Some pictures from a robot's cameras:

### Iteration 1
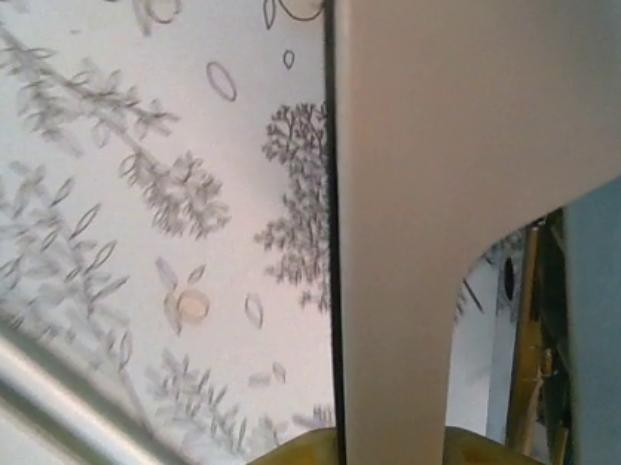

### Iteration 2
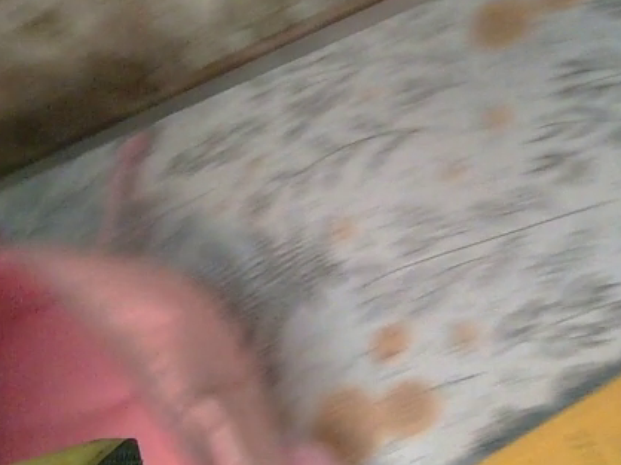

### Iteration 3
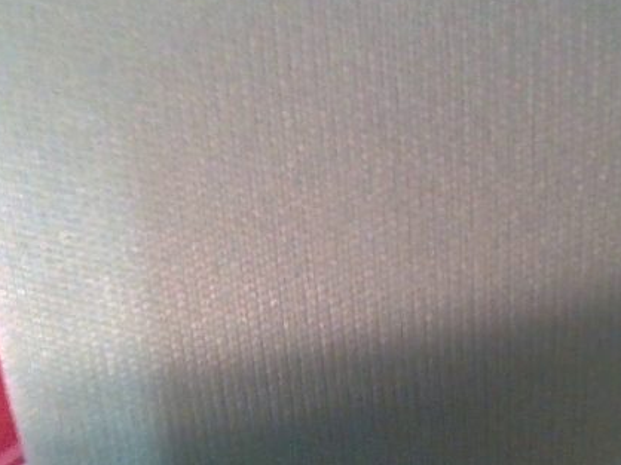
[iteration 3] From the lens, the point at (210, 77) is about 2.1 inches away.
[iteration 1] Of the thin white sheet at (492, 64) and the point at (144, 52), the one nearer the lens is the thin white sheet at (492, 64).
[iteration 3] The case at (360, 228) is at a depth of 2.1 inches.
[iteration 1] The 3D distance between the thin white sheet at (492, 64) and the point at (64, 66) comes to 3.7 inches.
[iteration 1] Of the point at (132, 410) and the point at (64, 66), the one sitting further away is the point at (132, 410).
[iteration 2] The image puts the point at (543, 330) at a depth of 11.3 inches.
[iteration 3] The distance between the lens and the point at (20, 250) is 2.2 inches.
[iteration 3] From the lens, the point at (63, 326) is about 2.3 inches away.
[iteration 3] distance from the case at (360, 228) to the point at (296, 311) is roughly 0.4 inches
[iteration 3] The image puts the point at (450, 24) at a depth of 2.0 inches.
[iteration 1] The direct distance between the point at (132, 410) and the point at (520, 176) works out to 5.0 inches.
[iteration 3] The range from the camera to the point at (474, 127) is 2.0 inches.
